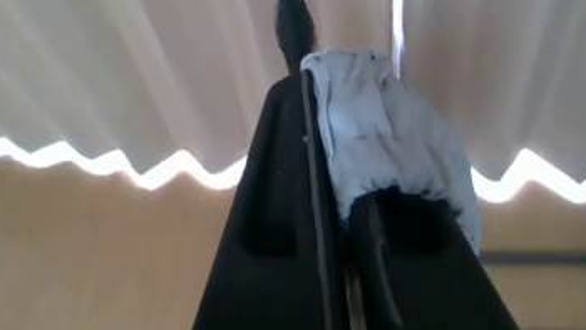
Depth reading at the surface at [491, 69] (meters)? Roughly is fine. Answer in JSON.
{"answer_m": 0.9}
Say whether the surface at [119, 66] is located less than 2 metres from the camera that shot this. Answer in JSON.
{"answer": true}
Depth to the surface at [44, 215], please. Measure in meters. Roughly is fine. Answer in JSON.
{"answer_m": 1.4}
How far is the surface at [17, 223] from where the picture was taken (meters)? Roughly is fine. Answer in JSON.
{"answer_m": 1.4}
